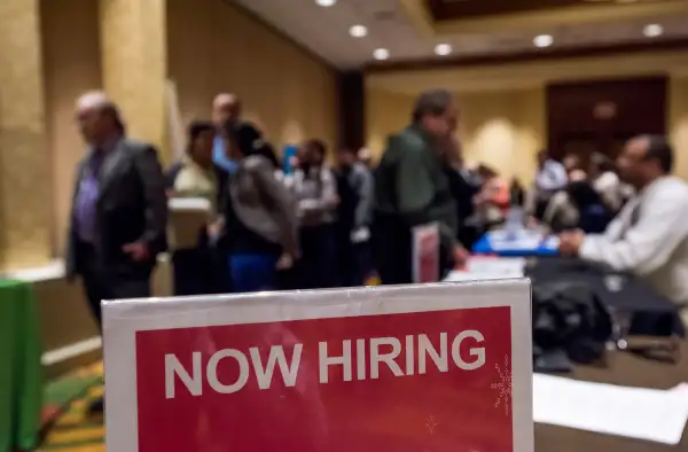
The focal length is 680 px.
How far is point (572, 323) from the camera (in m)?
1.291
